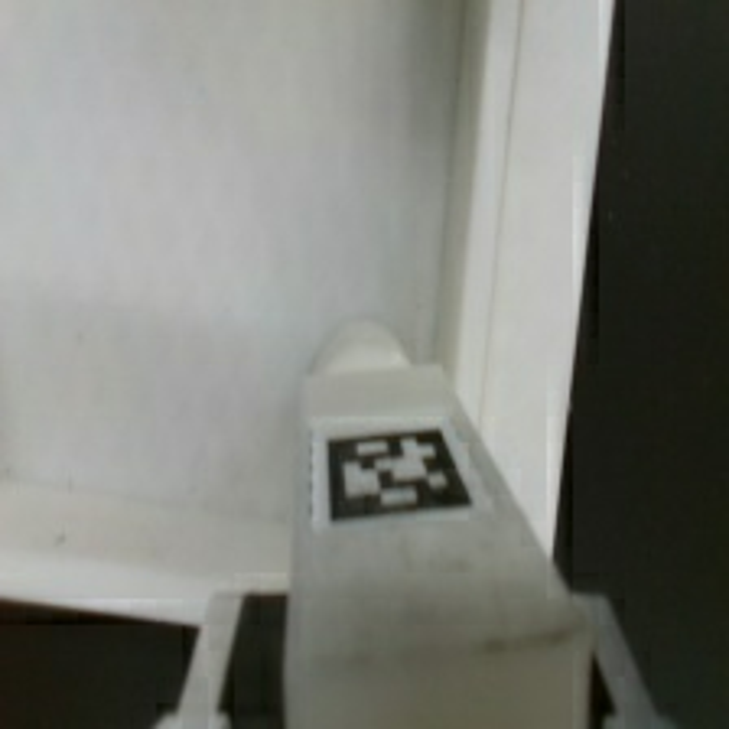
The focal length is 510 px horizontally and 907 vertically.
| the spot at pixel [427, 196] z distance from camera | 144mm. |
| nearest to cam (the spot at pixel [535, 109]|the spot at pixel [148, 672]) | The spot at pixel [535, 109]. |
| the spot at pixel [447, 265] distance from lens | 141mm. |
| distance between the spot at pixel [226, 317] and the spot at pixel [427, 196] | 60mm. |
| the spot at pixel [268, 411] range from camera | 148mm. |
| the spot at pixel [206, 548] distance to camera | 140mm. |
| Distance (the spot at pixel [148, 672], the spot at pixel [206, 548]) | 36mm. |
